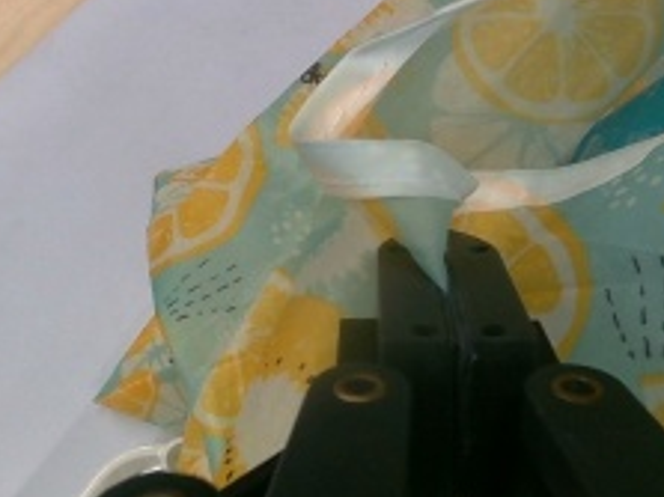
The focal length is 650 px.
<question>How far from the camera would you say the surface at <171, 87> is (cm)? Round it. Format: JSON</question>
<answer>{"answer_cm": 35}</answer>
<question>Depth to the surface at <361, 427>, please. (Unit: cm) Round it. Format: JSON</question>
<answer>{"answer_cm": 7}</answer>
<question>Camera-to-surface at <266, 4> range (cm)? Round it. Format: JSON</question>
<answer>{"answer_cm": 37}</answer>
